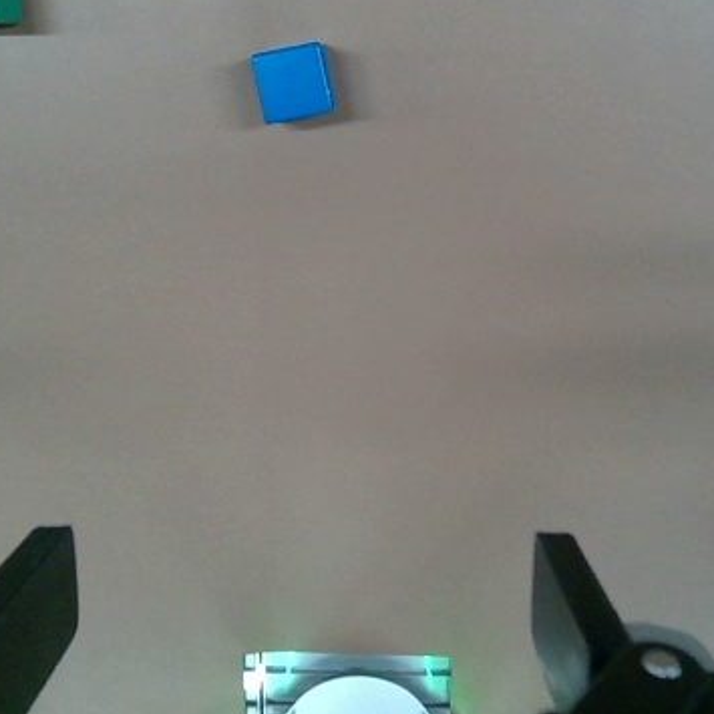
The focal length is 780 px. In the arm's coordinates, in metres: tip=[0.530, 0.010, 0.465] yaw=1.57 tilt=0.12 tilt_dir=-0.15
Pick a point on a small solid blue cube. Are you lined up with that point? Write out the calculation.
Small solid blue cube: at (290, 73)
Going straight down, the gripper lands at: (355, 204)
Gap right in the image ~ -0.043 m
Gap up in the image ~ 0.101 m
Image right, in the arm's axes = (cos(yaw), sin(yaw)) = (cos(1.57), sin(1.57)) = (0.001, 1.000)
Image up, in the arm's axes = (-sin(yaw), cos(yaw)) = (-1.000, 0.001)
Move = gap right * image right + gap up * image up = -0.043 * (0.001, 1.000) + 0.101 * (-1.000, 0.001) = (-0.101, -0.043) m
New position = tip + move = (0.530, 0.010) + (-0.101, -0.043) = (0.429, -0.033) m
Distance to move = sqrt((-0.101)**2 + (-0.043)**2) = 0.110 m
Lined up (within 0.02 m)? 0.110 >= 0.02, so no
